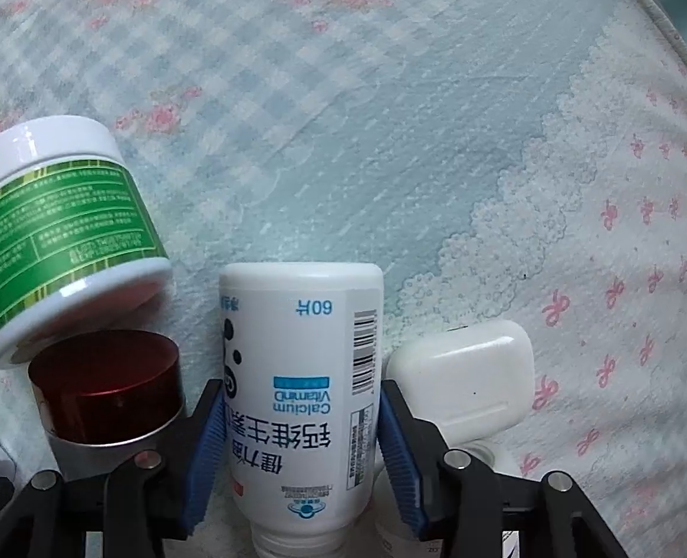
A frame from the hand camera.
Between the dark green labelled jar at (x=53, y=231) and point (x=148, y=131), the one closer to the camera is the dark green labelled jar at (x=53, y=231).
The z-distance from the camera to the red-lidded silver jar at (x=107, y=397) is 72 mm.
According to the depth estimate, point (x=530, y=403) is 118 mm from the camera.
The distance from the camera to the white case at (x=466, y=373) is 115 mm.
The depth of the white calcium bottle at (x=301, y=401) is 83 mm.
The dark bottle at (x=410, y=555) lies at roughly 89 mm from the camera.
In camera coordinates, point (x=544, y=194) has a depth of 135 mm.
